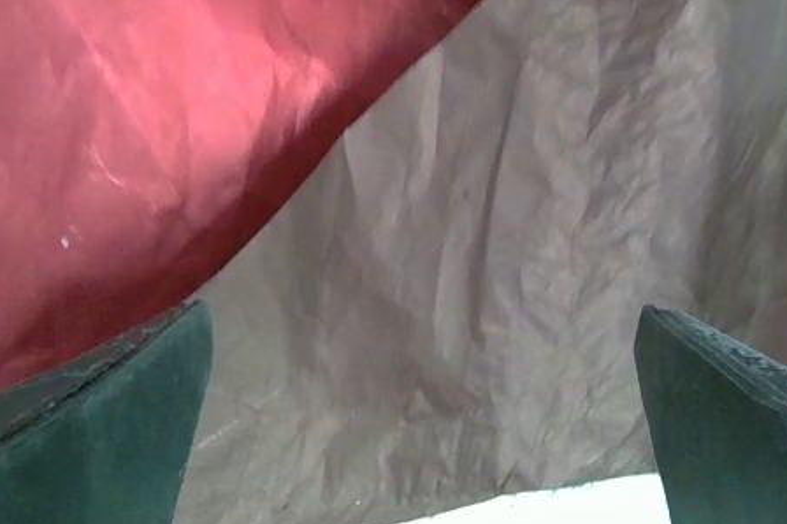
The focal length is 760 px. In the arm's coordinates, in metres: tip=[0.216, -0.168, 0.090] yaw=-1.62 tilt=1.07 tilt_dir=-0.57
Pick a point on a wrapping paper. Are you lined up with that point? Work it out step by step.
Wrapping paper: pixel (62, 13)
Going straight down, the gripper lands at: (242, 299)
Error right in the image: about -0.045 m
Error up in the image: about 0.069 m
Image right, in the arm's axes = (cos(yaw), sin(yaw)) = (cos(-1.62), sin(-1.62)) = (-0.049, -0.999)
Image up, in the arm's axes = (-sin(yaw), cos(yaw)) = (0.999, -0.049)
Move = error right * image right + error up * image up = -0.045 * (-0.049, -0.999) + 0.069 * (0.999, -0.049) = (0.071, 0.042) m
New position = tip + move = (0.216, -0.168) + (0.071, 0.042) = (0.287, -0.126) m
Distance to move = sqrt(0.071^2 + 0.042^2) = 0.082 m
Lined up (within 0.02 m)? 0.082 >= 0.02, so no
